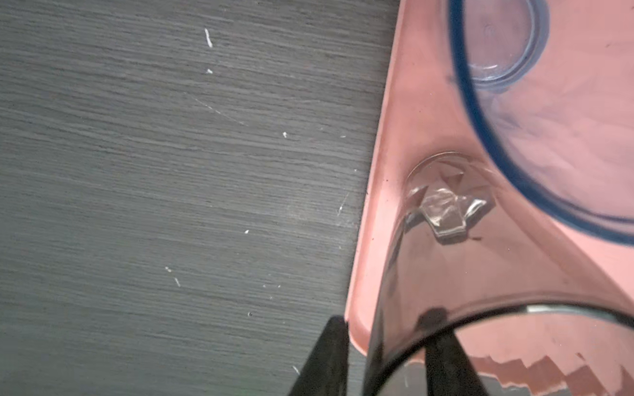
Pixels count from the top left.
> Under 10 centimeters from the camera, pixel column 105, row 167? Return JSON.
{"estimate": false}
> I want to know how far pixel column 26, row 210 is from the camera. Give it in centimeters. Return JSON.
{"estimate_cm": 27.7}
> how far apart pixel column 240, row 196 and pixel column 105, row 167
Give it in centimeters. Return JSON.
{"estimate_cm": 9.1}
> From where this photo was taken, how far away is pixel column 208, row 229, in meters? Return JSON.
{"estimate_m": 0.252}
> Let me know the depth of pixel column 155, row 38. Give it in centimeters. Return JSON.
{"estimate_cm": 20.5}
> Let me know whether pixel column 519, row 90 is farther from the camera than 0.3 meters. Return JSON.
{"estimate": false}
